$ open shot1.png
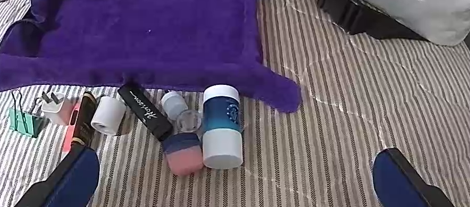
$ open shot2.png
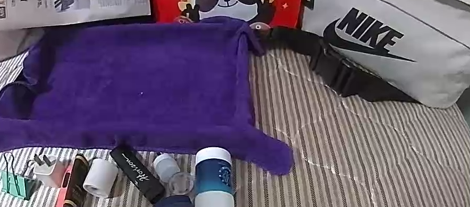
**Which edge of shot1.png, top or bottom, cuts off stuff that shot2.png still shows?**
Top

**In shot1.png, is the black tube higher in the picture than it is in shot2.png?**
Yes

